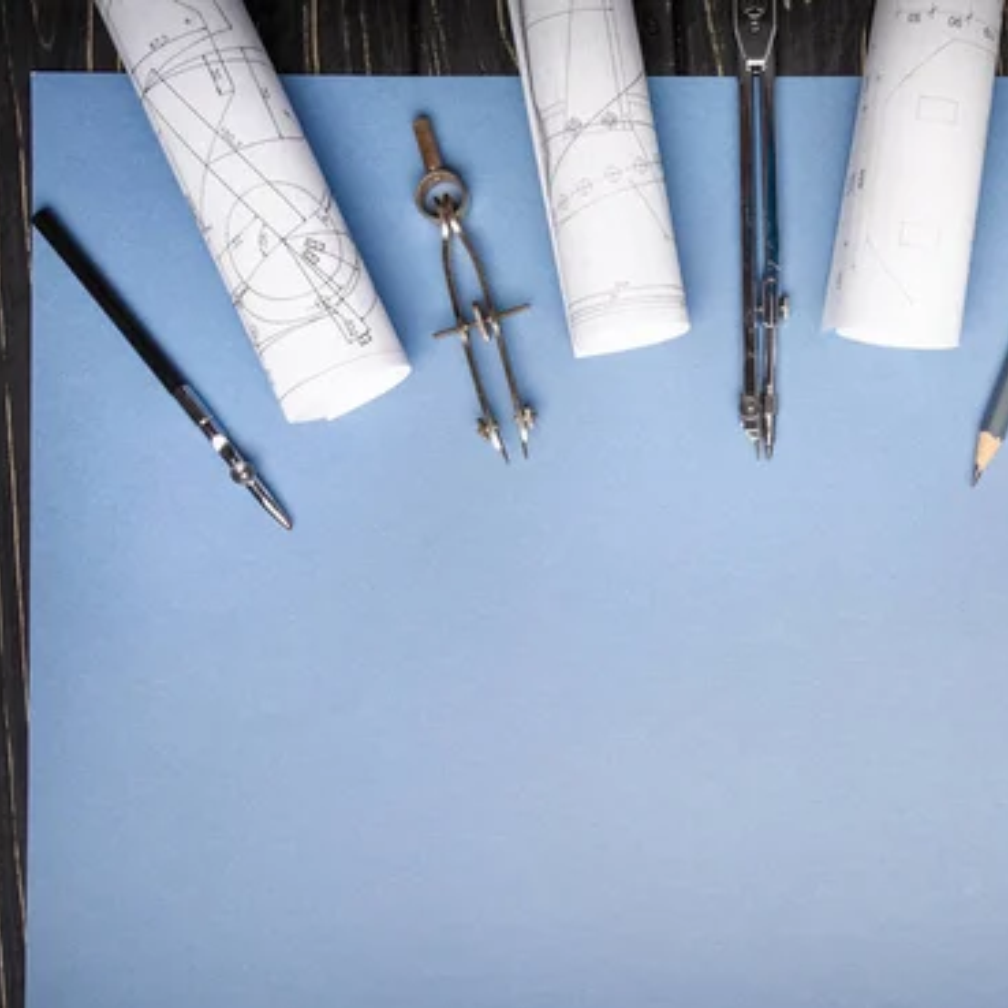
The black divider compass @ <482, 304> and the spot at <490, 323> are 5 millimetres apart.
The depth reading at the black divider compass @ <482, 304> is 410 millimetres.
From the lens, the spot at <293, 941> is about 418 millimetres away.
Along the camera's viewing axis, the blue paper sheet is 418 millimetres out.
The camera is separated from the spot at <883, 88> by 391 millimetres.
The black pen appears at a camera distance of 412 millimetres.
